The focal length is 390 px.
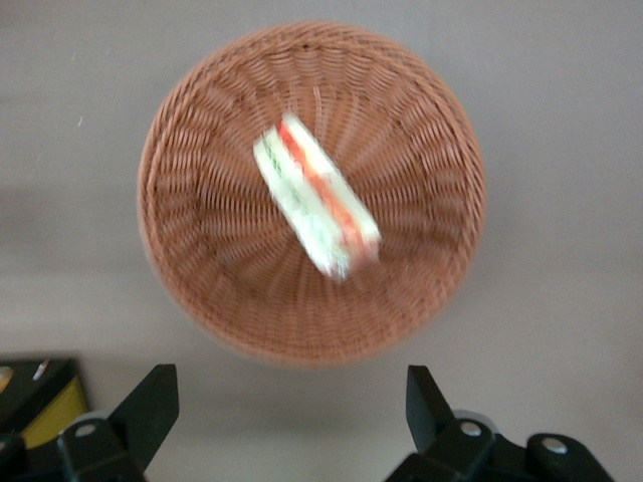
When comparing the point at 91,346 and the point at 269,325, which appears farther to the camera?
the point at 91,346

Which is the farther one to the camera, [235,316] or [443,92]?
[235,316]

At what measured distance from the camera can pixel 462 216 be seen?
0.339m

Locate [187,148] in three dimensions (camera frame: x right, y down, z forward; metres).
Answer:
(-0.118, -0.085, 0.336)

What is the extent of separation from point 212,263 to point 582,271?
1.241 feet

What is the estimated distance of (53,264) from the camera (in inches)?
15.77

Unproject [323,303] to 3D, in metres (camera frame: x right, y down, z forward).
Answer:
(-0.001, 0.059, 0.399)

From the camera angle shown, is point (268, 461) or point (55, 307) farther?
point (268, 461)

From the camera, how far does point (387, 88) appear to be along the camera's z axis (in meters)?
0.322

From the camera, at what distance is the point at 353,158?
359 millimetres

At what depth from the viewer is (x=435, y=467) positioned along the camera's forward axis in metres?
0.084

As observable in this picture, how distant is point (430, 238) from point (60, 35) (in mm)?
375

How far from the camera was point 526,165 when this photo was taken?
36.9 centimetres

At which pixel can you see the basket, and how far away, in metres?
(201, 271), 0.371 metres

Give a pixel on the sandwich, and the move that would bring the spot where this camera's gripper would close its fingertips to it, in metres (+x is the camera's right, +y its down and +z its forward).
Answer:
(316, 196), offset (0.007, -0.089, 0.122)

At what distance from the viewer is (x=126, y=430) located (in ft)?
0.367

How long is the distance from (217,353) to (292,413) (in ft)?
0.376

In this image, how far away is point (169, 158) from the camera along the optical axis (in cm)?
32.3

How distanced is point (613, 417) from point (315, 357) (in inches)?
14.64
